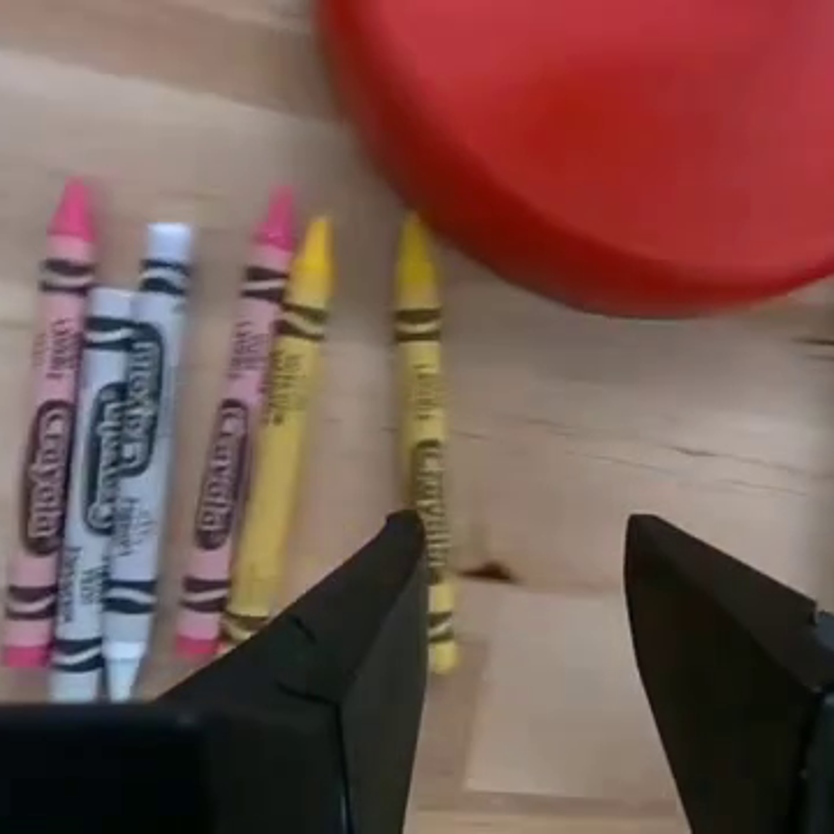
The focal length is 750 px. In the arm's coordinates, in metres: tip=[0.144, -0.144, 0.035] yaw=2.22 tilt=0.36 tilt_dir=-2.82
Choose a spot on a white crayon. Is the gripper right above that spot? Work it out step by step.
White crayon: pixel (107, 327)
Going straight down, the gripper lands at: (488, 499)
Offset right in the picture ≈ -0.074 m
Offset up in the picture ≈ 0.035 m
Picture right, in the arm's axes = (cos(yaw), sin(yaw)) = (cos(2.22), sin(2.22)) = (-0.605, 0.797)
Picture up, in the arm's axes = (-sin(yaw), cos(yaw)) = (-0.797, -0.605)
Move = offset right * picture right + offset up * picture up = -0.074 * (-0.605, 0.797) + 0.035 * (-0.797, -0.605) = (0.017, -0.080) m
New position = tip + move = (0.144, -0.144) + (0.017, -0.080) = (0.161, -0.224) m
Distance to move = sqrt(0.017^2 + (-0.080)^2) = 0.082 m
Lined up (within 0.02 m)? 0.082 >= 0.02, so no
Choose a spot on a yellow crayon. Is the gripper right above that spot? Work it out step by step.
Yellow crayon: pixel (420, 311)
Going straight down, the gripper lands at: (488, 499)
Offset right in the picture ≈ -0.014 m
Offset up in the picture ≈ 0.039 m
Picture right, in the arm's axes = (cos(yaw), sin(yaw)) = (cos(2.22), sin(2.22)) = (-0.605, 0.797)
Picture up, in the arm's axes = (-sin(yaw), cos(yaw)) = (-0.797, -0.605)
Move = offset right * picture right + offset up * picture up = -0.014 * (-0.605, 0.797) + 0.039 * (-0.797, -0.605) = (-0.023, -0.035) m
New position = tip + move = (0.144, -0.144) + (-0.023, -0.035) = (0.121, -0.179) m
Distance to move = sqrt((-0.023)^2 + (-0.035)^2) = 0.042 m
Lined up (within 0.02 m)? 0.042 >= 0.02, so no
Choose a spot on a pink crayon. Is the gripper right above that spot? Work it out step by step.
Pink crayon: pixel (66, 281)
Going straight down, the gripper lands at: (488, 499)
Offset right in the picture ≈ -0.082 m
Offset up in the picture ≈ 0.044 m
Picture right, in the arm's axes = (cos(yaw), sin(yaw)) = (cos(2.22), sin(2.22)) = (-0.605, 0.797)
Picture up, in the arm's axes = (-sin(yaw), cos(yaw)) = (-0.797, -0.605)
Move = offset right * picture right + offset up * picture up = -0.082 * (-0.605, 0.797) + 0.044 * (-0.797, -0.605) = (0.015, -0.092) m
New position = tip + move = (0.144, -0.144) + (0.015, -0.092) = (0.159, -0.236) m
Distance to move = sqrt(0.015^2 + (-0.092)^2) = 0.093 m
Lined up (within 0.02 m)? 0.093 >= 0.02, so no
